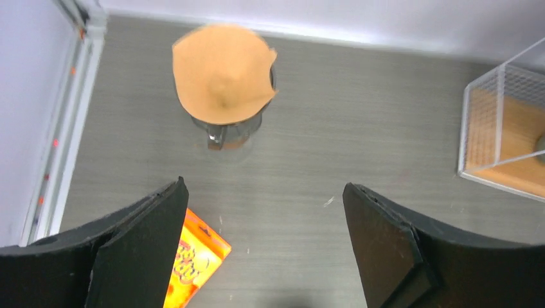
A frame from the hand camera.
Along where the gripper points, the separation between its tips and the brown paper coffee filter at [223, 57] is 198 mm.
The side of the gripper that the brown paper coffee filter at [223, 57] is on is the left.
